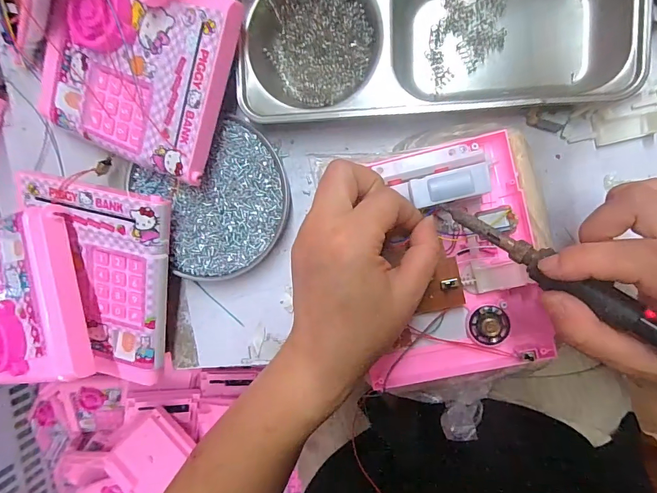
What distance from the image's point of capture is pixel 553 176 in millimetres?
290

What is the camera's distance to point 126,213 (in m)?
0.299

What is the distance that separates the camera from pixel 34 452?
3.180ft

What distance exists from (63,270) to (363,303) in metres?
0.233

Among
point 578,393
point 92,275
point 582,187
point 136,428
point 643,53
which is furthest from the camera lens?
point 136,428

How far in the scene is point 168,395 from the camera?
29.66 inches

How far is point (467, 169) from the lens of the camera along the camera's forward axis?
236 mm

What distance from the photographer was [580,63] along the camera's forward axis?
0.277 metres

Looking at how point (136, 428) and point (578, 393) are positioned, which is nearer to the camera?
point (578, 393)

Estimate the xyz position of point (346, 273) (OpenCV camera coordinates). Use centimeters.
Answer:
(1.0, 1.5, 20.4)

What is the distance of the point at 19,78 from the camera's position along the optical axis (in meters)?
0.352

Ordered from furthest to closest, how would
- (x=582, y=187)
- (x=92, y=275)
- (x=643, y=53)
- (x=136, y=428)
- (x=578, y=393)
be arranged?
(x=136, y=428) → (x=578, y=393) → (x=92, y=275) → (x=582, y=187) → (x=643, y=53)

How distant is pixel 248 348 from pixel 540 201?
0.267m

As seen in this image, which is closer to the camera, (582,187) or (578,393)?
(582,187)

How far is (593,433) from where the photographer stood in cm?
34.6

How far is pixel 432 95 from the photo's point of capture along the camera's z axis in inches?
11.68

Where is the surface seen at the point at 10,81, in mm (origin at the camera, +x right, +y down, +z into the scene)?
(-279, -145, 359)

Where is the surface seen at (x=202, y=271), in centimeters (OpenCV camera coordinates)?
(-10.4, 2.1, 32.6)

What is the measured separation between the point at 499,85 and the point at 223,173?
23.0cm

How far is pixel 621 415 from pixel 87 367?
48.2 centimetres

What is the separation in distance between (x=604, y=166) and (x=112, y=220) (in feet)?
1.246

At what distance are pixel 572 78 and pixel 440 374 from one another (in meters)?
0.245

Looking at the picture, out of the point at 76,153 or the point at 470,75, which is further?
the point at 76,153
